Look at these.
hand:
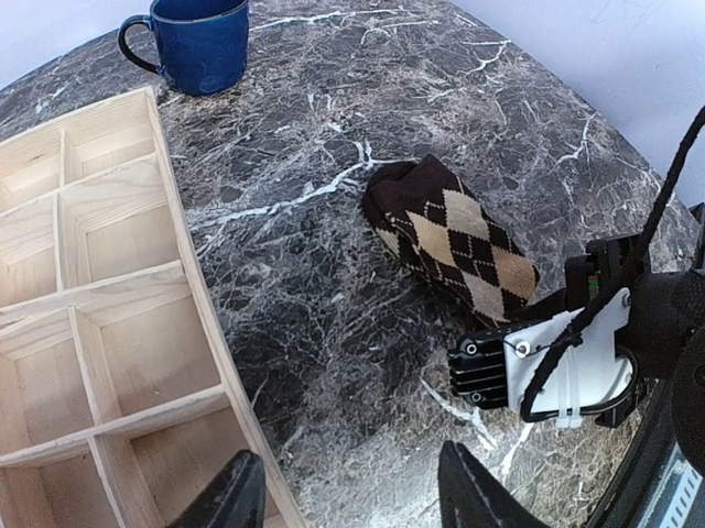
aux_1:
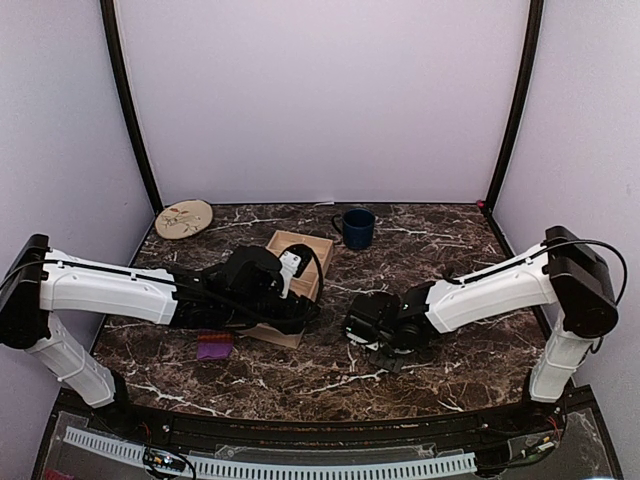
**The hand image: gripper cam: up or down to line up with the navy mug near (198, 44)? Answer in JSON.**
{"estimate": "up"}

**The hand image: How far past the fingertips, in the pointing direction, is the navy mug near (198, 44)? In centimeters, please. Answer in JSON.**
{"estimate_cm": 24.8}

